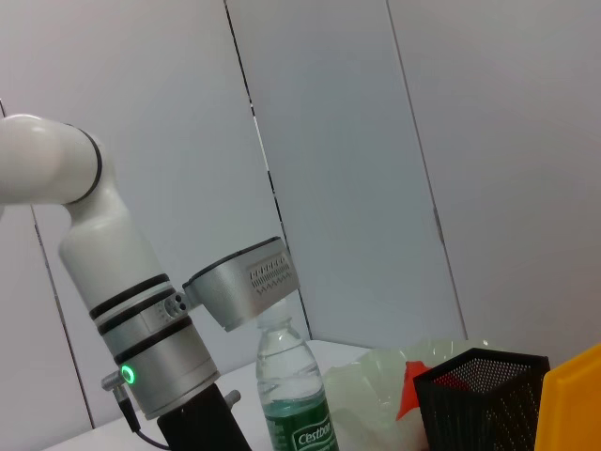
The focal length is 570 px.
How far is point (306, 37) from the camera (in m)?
0.87
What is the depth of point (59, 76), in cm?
89.4
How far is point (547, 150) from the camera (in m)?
0.58
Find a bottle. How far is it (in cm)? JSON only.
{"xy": [288, 376], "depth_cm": 50.3}
